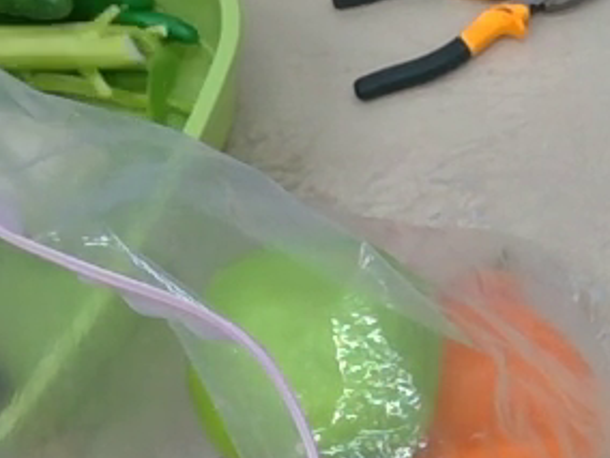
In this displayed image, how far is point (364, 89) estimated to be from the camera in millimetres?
474

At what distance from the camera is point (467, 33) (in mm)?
471

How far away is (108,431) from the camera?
0.41m

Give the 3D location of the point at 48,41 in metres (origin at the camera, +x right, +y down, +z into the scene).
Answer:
(-0.127, -0.092, 0.469)

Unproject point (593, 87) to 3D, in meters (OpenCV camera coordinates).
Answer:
(0.144, -0.070, 0.461)

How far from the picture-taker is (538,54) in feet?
1.55

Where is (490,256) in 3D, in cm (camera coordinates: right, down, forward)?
(8.7, 1.3, 43.5)

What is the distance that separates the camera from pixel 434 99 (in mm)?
474

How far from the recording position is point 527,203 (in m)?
0.44

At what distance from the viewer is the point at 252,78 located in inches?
19.64

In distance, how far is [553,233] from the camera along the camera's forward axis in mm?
434

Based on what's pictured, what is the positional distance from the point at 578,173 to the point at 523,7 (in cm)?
9.1

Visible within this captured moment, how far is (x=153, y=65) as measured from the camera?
0.47m
